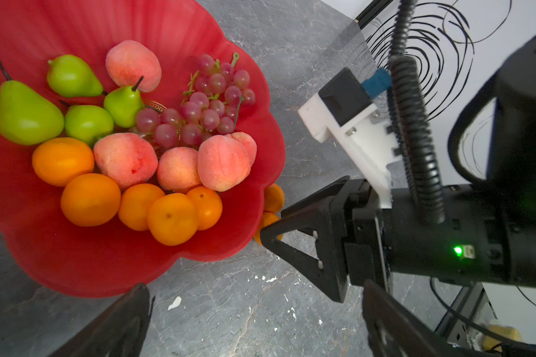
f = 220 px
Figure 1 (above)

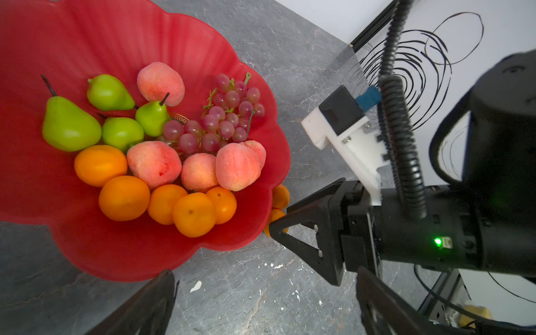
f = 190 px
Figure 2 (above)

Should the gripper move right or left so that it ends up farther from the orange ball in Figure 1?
Right
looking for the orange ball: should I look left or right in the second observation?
Left
